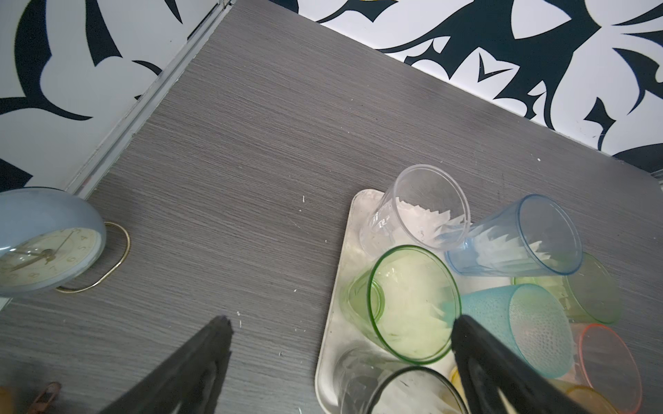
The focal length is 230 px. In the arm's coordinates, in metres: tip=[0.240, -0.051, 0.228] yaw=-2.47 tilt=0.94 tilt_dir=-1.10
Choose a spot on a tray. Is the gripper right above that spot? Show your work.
Tray: pixel (346, 257)
Where the gripper would land: (292, 321)
Offset right in the image ≈ 0.068 m
Offset up in the image ≈ 0.074 m
Image right, in the arm's axes = (cos(yaw), sin(yaw)) = (cos(-2.47), sin(-2.47)) = (-0.783, -0.622)
Image up, in the arm's axes = (-sin(yaw), cos(yaw)) = (0.622, -0.783)
Move = offset right × image right + offset up × image up = 0.068 × (-0.783, -0.622) + 0.074 × (0.622, -0.783) = (-0.007, -0.100) m
Goal = tip + move = (0.240, -0.051) + (-0.007, -0.100) = (0.233, -0.151) m
Distance to move = √((-0.007)² + (-0.100)²) = 0.100 m
Lined up (within 0.02 m)? 0.100 ≥ 0.02, so no
